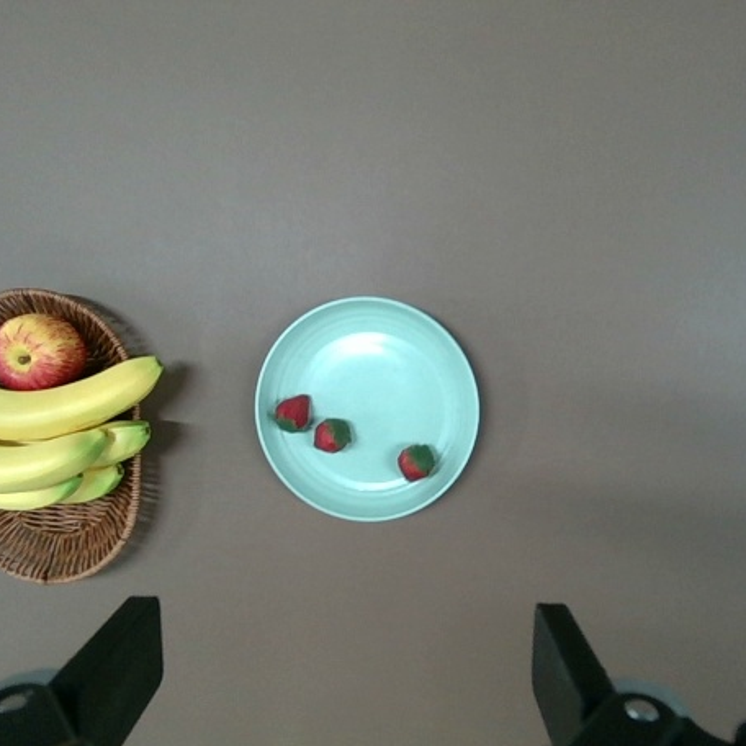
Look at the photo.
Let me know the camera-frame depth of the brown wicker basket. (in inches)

24.8 inches

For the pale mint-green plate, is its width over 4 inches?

yes

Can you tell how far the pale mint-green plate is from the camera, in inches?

22.7 inches

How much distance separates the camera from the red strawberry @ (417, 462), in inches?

21.8 inches

